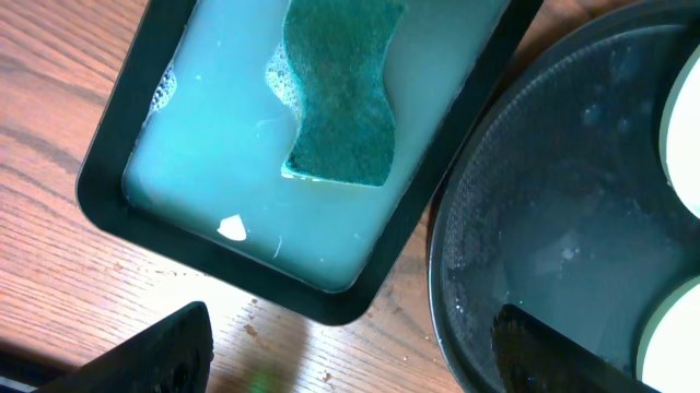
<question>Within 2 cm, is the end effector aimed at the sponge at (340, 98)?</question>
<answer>no</answer>
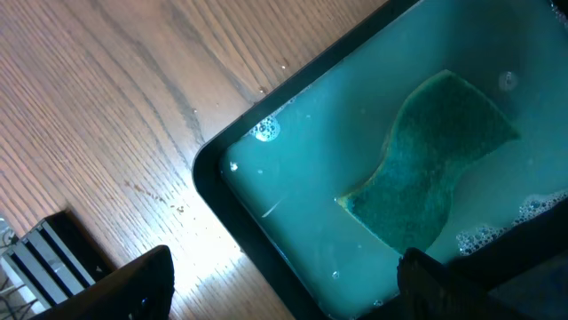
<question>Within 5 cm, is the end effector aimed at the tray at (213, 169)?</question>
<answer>no</answer>
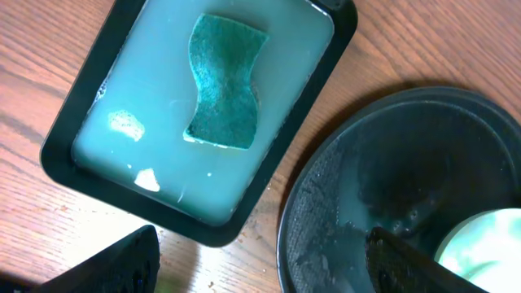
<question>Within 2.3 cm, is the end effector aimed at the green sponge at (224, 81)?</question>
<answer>no</answer>
